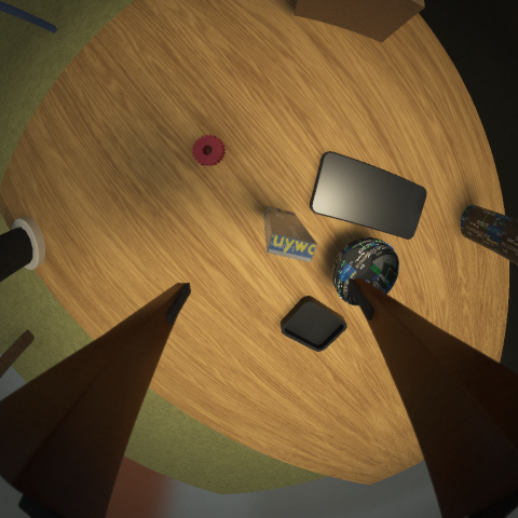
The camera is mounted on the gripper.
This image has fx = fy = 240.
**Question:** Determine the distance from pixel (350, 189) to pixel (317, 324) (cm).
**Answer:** 18.4

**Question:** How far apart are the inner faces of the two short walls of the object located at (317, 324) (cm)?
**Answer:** 7.0

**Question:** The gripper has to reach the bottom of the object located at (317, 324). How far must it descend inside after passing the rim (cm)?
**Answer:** 1.0

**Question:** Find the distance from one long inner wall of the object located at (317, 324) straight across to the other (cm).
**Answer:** 5.3

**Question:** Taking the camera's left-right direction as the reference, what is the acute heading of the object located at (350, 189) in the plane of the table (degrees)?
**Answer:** 12

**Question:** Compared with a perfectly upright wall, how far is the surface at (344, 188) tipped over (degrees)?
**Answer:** 90

